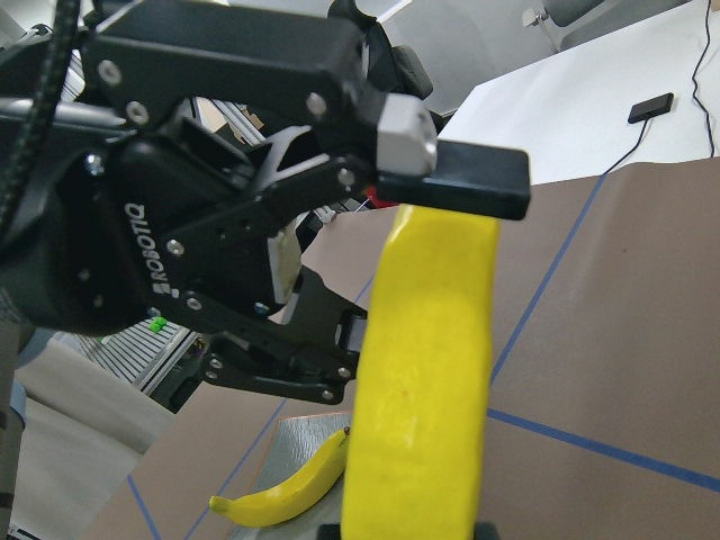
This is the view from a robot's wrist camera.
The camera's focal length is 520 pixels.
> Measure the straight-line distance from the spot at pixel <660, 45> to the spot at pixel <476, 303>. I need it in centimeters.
123.5
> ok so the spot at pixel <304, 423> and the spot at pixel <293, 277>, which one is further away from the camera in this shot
spot at pixel <304, 423>
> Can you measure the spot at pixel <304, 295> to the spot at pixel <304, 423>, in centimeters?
57.7
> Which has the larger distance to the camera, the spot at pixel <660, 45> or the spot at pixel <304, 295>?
spot at pixel <660, 45>
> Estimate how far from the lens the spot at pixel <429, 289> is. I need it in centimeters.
13.7
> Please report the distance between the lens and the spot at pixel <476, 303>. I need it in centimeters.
13.6
